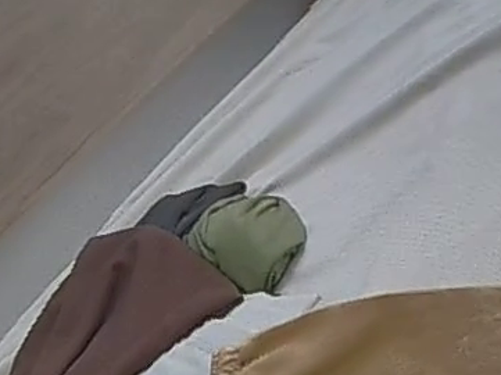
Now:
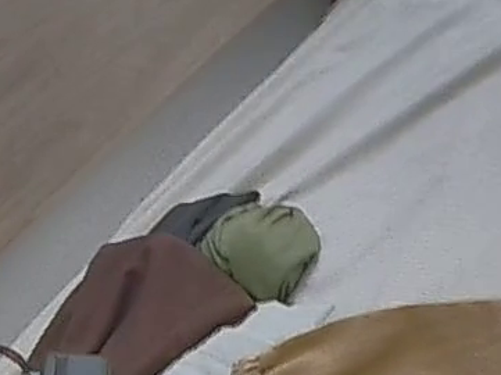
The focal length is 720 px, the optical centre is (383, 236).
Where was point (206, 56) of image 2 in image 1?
[191, 48]
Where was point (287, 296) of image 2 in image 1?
[274, 286]
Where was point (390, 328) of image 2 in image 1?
[370, 318]
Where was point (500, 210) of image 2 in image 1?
[483, 199]
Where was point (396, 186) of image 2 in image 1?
[380, 177]
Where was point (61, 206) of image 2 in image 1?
[48, 200]
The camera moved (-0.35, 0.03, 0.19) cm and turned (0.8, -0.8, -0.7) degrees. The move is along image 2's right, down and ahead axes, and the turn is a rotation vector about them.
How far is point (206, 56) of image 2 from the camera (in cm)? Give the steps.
Match in image 1: (191, 48)
Lens distortion: too large to triangulate
Depth by eye ≈ 116.9 cm
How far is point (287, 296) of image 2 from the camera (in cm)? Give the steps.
Match in image 1: (274, 286)
Lens distortion: small
Corrected for the turn = (274, 286) rotated by (-0.8, 0.8, 0.7) degrees = (283, 295)
Disparity in x = 283 - 287 = -4 px, too small to triangulate
Depth by eye ≈ 53.2 cm
